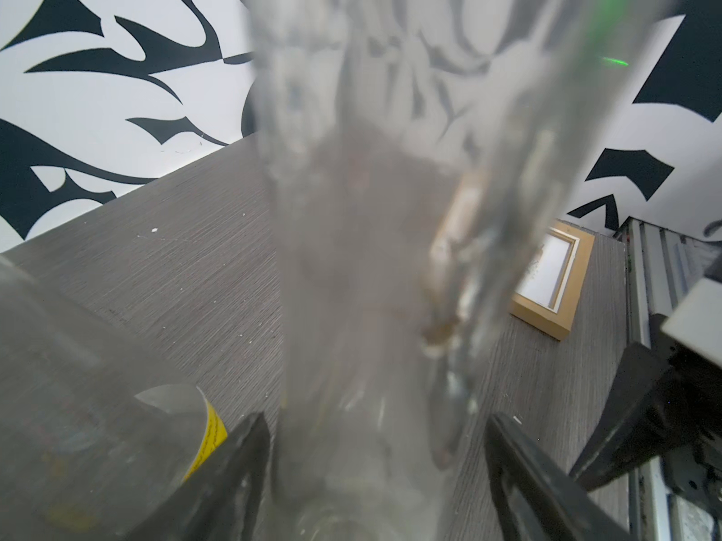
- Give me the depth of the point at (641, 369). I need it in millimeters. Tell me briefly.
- Roughly 158 mm from the viewpoint.
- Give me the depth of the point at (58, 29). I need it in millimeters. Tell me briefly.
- Roughly 376 mm from the viewpoint.
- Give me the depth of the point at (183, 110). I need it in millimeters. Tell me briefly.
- Roughly 533 mm from the viewpoint.
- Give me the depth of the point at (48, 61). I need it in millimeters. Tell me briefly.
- Roughly 380 mm from the viewpoint.
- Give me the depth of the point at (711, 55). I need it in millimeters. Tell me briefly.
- Roughly 357 mm from the viewpoint.
